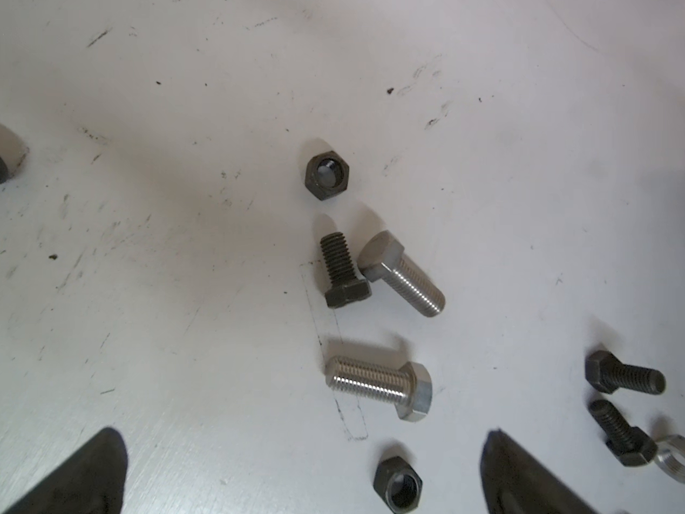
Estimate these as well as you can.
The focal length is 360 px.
**Question:** A tight bounding box around the silver nut at (681,459) must grow to also include the silver screw at (400,387). Which side edge has to be pushed outward, the left or right one?
**Answer:** left

**Question:** Which way must the camera pan, right or left, for the silver nut at (681,459) to leave the frame without ever passing the middle?
**Answer:** left

